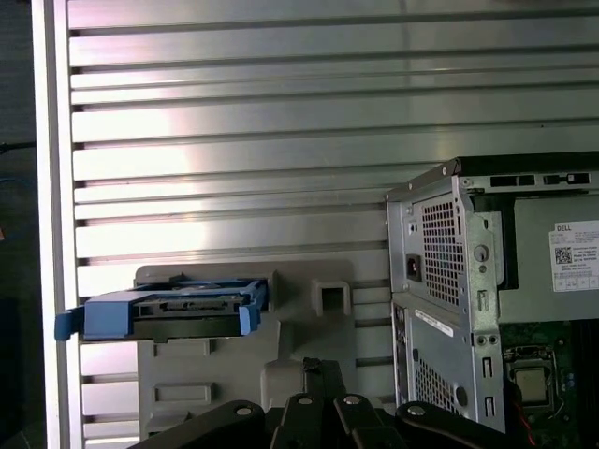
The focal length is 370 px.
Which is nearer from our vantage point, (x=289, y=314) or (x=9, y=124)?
(x=289, y=314)

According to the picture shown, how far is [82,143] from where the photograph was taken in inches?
14.98

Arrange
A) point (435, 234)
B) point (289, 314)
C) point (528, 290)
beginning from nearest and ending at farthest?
1. point (528, 290)
2. point (435, 234)
3. point (289, 314)

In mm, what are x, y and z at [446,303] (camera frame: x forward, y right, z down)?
(273, 109, 55)

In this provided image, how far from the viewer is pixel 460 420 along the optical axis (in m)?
0.099

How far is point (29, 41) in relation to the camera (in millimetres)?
1206

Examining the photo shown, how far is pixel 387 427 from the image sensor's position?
0.090m

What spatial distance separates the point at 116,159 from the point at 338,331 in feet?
0.943

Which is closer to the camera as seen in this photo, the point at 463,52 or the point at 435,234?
the point at 435,234

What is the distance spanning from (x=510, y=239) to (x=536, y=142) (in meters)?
0.241

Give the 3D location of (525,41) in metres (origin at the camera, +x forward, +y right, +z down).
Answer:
(0.393, 0.243, -0.202)

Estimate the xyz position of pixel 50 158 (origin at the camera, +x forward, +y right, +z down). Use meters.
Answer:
(0.376, -0.257, -0.073)

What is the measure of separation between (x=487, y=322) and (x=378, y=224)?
18.6 cm

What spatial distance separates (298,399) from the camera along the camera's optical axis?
0.111 m

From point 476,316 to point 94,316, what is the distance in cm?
22.2

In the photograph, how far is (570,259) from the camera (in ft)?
0.740

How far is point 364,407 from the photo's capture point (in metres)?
0.105

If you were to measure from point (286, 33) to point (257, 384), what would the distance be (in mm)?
363

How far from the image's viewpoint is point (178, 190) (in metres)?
0.380

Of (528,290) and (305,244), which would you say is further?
(305,244)

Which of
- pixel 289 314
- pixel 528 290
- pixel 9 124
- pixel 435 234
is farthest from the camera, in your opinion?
pixel 9 124

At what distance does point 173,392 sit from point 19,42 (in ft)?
4.592

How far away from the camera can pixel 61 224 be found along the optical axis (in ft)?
1.241
